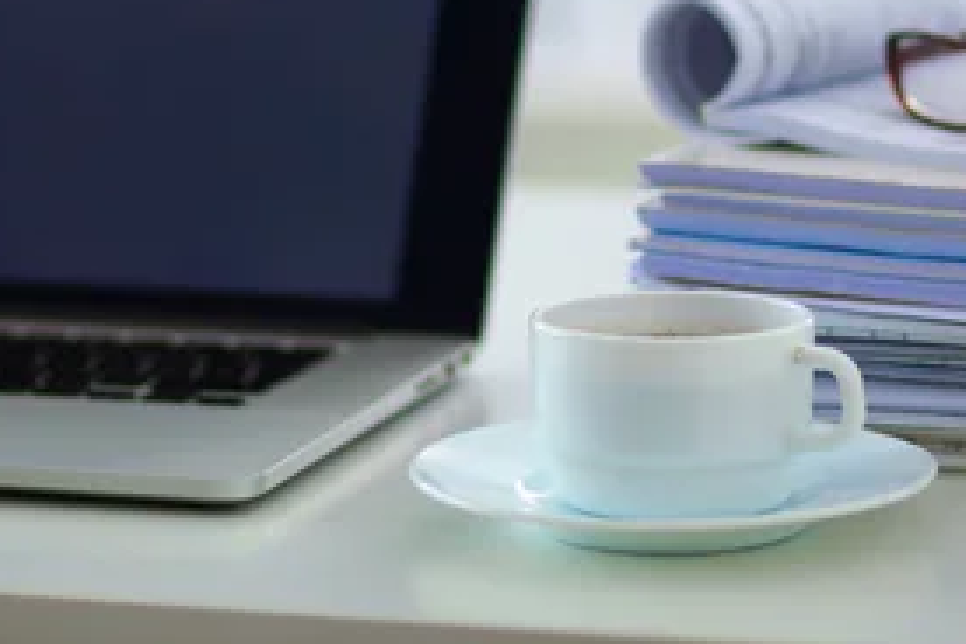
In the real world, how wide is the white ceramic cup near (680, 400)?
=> Roughly 0.07 meters.
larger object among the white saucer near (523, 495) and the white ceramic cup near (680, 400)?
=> The white saucer.
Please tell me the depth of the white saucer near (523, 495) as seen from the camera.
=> Roughly 1.28 meters.
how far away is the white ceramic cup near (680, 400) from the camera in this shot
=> Roughly 1.25 meters.
